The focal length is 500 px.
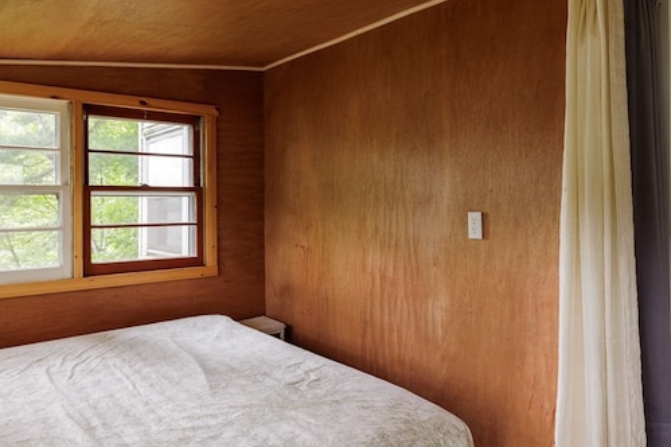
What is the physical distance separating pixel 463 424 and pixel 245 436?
691 millimetres

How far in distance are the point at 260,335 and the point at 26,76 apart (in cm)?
178

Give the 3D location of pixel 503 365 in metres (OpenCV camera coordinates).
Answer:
(0.66, 0.56, 1.96)

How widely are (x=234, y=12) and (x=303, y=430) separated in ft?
5.47

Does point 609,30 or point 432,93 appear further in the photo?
point 432,93

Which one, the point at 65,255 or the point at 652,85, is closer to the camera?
the point at 652,85

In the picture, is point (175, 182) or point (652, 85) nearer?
point (652, 85)

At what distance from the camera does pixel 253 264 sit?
3357 mm

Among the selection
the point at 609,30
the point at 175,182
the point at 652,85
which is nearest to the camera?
the point at 609,30

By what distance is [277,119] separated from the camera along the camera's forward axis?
320cm

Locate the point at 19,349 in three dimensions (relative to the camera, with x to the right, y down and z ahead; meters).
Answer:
(-1.43, 0.57, 2.34)

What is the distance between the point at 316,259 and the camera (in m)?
2.94

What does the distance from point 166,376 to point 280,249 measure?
1365mm

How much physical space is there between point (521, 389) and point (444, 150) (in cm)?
101

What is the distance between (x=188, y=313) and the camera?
3113 mm

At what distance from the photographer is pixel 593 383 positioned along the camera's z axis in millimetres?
1650

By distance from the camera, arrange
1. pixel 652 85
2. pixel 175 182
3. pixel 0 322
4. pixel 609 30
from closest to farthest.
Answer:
1. pixel 609 30
2. pixel 652 85
3. pixel 0 322
4. pixel 175 182

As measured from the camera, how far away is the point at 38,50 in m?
2.42

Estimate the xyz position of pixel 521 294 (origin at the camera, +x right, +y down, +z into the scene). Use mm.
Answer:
(711, 269, 1893)

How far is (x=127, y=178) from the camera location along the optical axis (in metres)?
2.92

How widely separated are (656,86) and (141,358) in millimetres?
2606

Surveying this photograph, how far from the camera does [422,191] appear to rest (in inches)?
88.6

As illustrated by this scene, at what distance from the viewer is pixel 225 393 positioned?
5.91 feet
